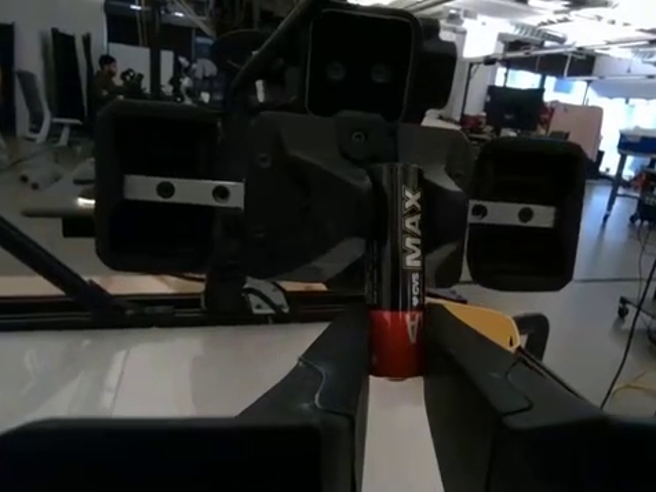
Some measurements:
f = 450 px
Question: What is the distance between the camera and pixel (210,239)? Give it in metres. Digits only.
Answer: 0.182

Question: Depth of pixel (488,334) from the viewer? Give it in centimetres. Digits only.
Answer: 56.3

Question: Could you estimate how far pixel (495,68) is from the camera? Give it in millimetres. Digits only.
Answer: 5190

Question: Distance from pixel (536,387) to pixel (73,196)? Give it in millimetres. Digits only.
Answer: 1013

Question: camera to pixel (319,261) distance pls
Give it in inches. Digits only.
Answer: 5.1

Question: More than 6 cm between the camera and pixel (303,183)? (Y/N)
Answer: Y

